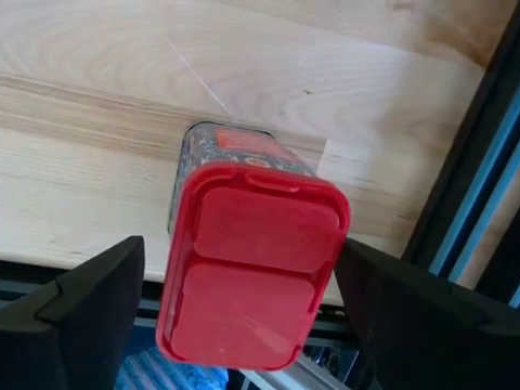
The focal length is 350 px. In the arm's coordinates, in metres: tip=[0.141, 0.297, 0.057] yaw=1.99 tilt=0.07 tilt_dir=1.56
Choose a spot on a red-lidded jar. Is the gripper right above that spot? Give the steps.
Red-lidded jar: at (249, 255)
Where the gripper would land: (243, 253)
Gap right in the image ≈ 0.000 m
Gap up in the image ≈ 0.005 m
Image right, in the arm's axes = (cos(yaw), sin(yaw)) = (cos(1.99), sin(1.99)) = (-0.407, 0.913)
Image up, in the arm's axes = (-sin(yaw), cos(yaw)) = (-0.913, -0.407)
Move = gap right × image right + gap up × image up = 0.000 × (-0.407, 0.913) + 0.005 × (-0.913, -0.407) = (-0.005, -0.002) m
New position = tip + move = (0.141, 0.297) + (-0.005, -0.002) = (0.136, 0.295) m
Distance to move = √((-0.005)² + (-0.002)²) = 0.005 m
Lined up (within 0.02 m)? 0.005 < 0.02, so yes
